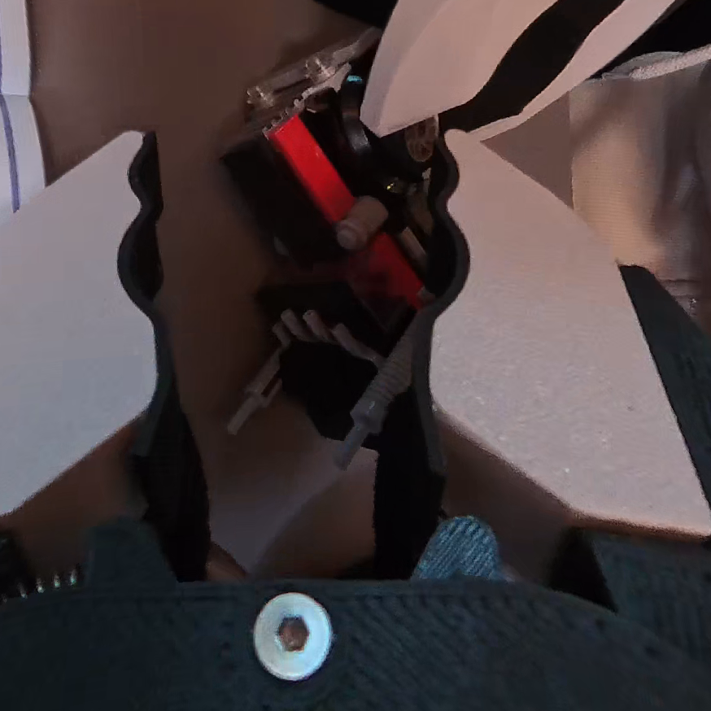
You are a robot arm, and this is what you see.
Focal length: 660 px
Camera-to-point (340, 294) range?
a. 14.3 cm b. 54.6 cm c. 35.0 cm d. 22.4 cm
a

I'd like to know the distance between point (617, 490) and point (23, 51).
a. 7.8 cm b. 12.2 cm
b

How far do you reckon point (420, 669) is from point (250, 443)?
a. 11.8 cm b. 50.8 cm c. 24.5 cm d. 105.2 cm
a

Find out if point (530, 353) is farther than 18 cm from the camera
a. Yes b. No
b

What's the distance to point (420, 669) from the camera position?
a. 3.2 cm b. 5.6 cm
b

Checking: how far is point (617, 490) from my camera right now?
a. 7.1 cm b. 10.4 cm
a

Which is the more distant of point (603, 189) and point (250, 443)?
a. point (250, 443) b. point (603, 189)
b

